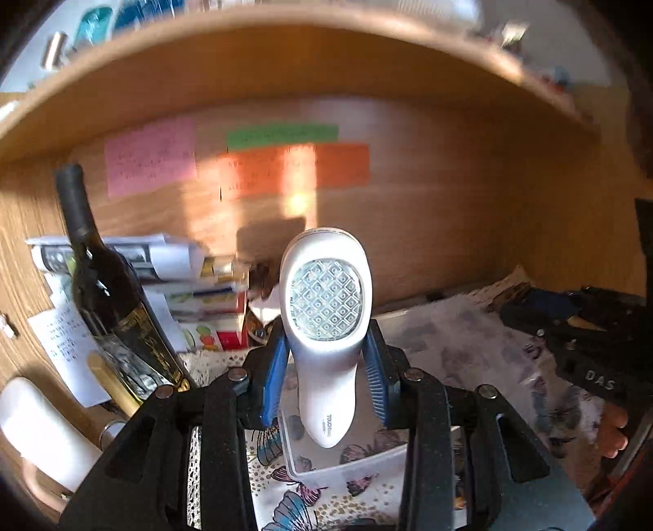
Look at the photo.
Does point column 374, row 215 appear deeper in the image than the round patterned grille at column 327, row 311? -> Yes.
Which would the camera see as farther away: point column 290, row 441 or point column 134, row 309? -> Point column 290, row 441.
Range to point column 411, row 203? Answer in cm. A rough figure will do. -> Roughly 37 cm.
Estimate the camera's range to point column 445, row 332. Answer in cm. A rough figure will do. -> Roughly 34 cm.
